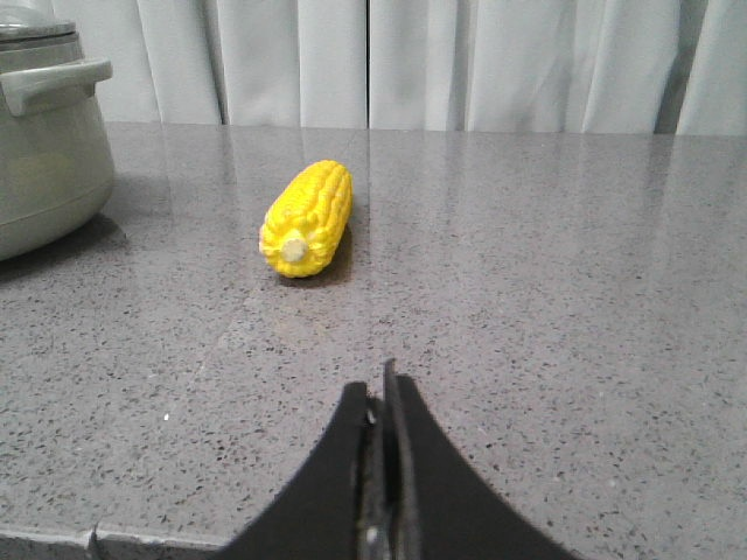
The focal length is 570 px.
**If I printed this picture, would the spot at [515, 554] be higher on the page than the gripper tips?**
no

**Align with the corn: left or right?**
left

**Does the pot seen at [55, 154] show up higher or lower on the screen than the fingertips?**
higher

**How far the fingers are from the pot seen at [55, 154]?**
around 0.338m

